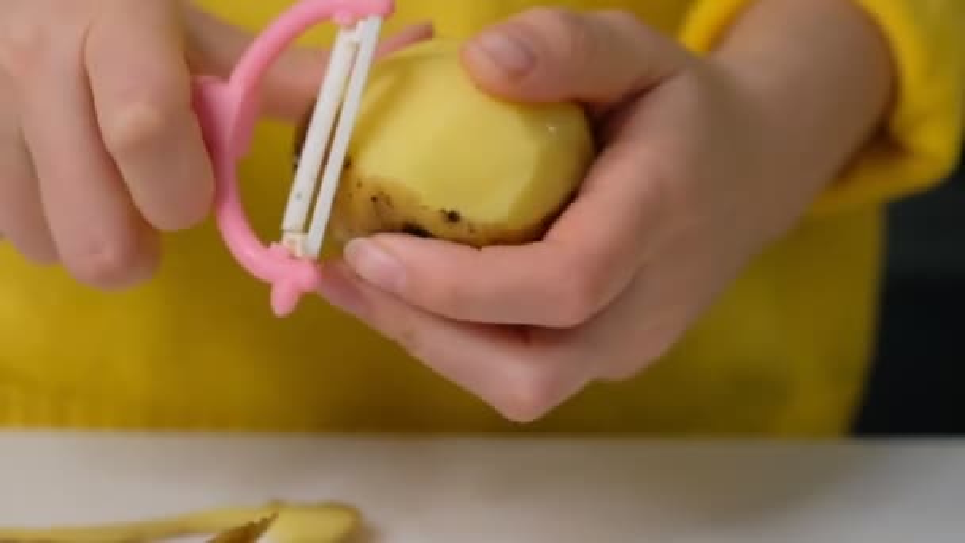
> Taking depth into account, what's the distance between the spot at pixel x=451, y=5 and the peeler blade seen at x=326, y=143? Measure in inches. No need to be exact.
7
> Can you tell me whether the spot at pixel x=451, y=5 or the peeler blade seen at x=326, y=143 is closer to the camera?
peeler blade seen at x=326, y=143
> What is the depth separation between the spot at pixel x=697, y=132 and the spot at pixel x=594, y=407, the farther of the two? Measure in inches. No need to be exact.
7
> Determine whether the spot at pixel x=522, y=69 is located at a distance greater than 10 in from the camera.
Yes.
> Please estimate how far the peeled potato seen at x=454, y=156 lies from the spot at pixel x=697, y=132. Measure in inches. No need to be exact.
3
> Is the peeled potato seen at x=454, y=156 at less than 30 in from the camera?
Yes.
